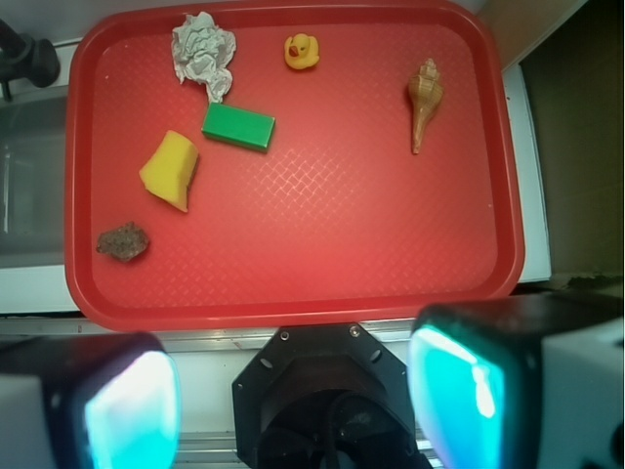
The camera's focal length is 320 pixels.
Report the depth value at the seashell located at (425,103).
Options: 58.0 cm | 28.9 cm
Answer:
28.9 cm
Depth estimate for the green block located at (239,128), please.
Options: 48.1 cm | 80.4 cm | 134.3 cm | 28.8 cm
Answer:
28.8 cm
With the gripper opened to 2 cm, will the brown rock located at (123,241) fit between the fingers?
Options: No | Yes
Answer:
No
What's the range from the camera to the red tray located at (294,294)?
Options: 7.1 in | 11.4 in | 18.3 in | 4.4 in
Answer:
11.4 in
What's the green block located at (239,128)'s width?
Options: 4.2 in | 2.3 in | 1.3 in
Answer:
1.3 in
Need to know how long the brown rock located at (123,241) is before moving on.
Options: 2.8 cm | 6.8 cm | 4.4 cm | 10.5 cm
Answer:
4.4 cm
